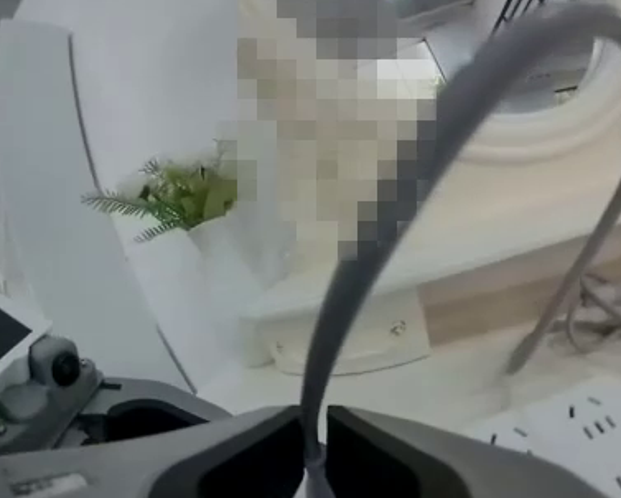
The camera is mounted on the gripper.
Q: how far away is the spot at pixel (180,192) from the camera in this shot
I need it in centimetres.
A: About 29.6 centimetres.
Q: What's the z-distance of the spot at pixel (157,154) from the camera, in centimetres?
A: About 44.3 centimetres.
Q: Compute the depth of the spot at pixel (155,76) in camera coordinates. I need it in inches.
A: About 16.0 inches.
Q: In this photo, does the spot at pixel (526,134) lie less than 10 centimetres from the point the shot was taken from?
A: No.
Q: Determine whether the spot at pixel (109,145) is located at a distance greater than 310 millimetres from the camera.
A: Yes.
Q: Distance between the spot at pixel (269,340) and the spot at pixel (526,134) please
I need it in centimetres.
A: About 35.7 centimetres.
